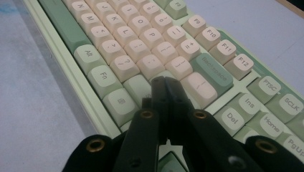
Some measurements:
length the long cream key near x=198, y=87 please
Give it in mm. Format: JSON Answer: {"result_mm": 25}
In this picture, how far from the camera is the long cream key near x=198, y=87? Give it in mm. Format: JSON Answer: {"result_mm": 116}
